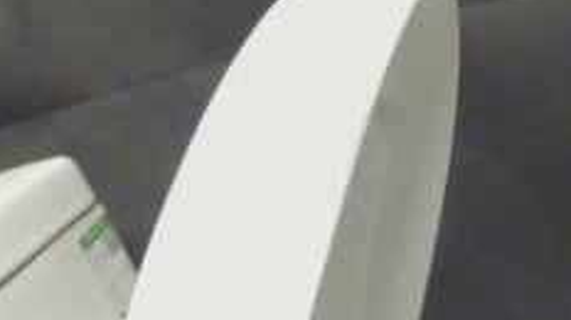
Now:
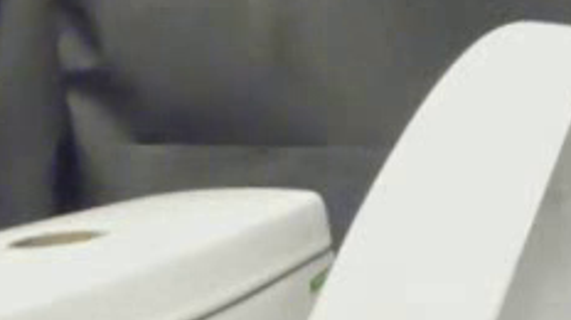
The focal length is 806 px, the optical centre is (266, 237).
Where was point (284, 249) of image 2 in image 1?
[42, 220]
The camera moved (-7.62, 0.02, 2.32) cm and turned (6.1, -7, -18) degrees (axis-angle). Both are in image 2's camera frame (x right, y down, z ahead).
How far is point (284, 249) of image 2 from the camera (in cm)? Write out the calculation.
In image 1: (42, 220)
Lens distortion: too large to triangulate
Depth by eye ~ 39.4 cm
